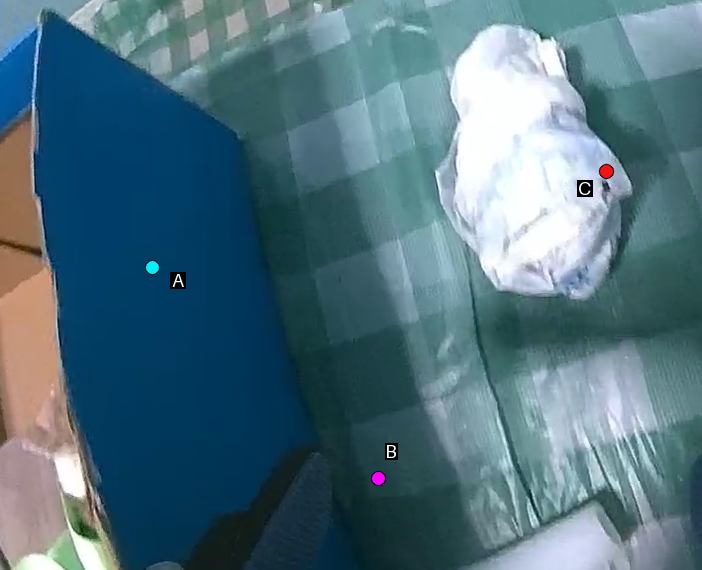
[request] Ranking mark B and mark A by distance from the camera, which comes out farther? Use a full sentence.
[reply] Ranking mark B and mark A by depth, the farther comes out as mark B.
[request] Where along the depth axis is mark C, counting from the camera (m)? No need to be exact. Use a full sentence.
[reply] As far as I can tell, mark C is 0.14 meters from the camera.
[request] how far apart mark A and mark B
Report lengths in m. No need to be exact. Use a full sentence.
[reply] Between mark A and mark B, the distance is 0.10 meters.
